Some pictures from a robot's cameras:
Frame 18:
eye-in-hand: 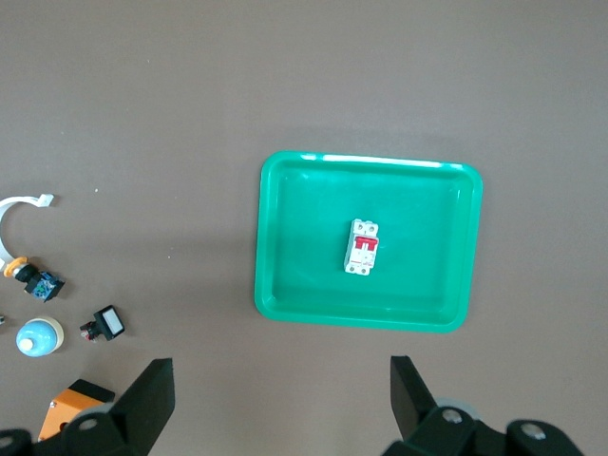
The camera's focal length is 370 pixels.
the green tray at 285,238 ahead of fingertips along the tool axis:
430 millimetres
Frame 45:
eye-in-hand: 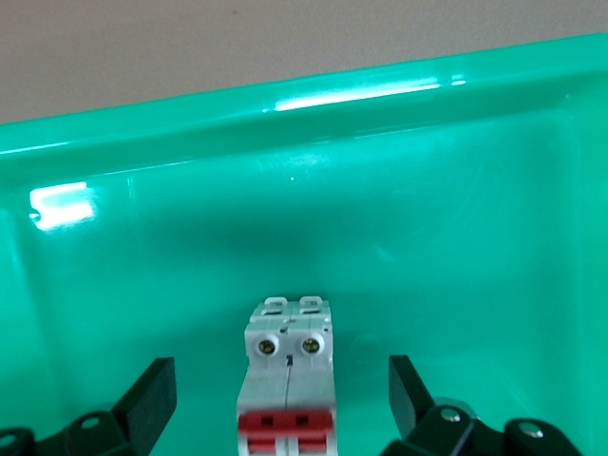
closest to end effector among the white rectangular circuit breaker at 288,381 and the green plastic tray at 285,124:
the white rectangular circuit breaker
